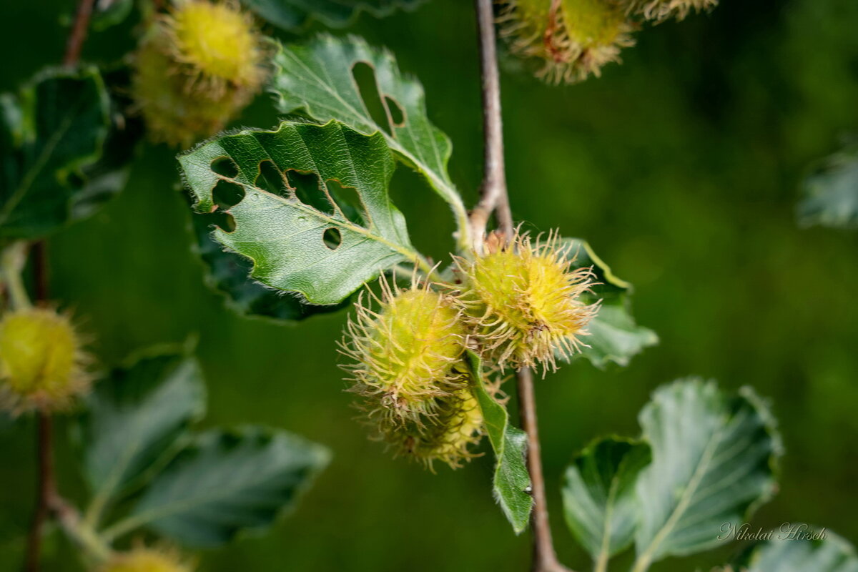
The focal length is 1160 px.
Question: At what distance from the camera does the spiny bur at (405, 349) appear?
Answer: 0.198 m

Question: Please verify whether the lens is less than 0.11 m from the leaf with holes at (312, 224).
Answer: nope

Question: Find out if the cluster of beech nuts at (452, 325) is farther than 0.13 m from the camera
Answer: yep

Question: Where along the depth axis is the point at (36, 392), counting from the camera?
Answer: 0.288 m

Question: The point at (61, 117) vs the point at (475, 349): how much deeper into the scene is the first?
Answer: 0.065 m

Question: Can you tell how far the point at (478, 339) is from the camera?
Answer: 0.207 m

